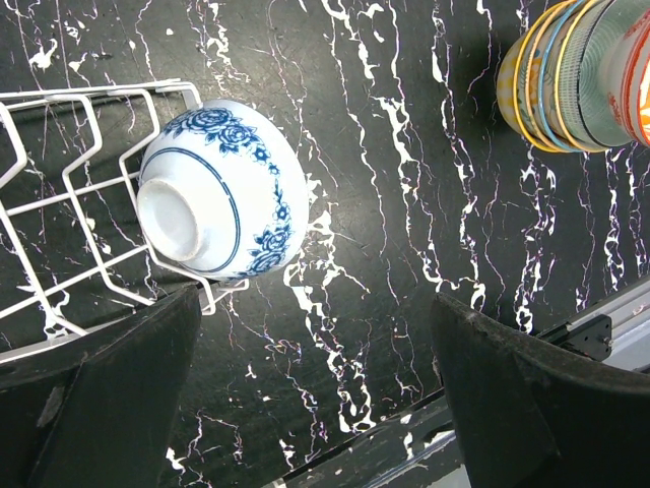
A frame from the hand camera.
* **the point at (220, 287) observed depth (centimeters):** 32
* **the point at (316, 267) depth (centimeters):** 36
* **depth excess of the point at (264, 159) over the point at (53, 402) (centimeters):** 15
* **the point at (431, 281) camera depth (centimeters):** 42
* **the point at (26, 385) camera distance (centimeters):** 6
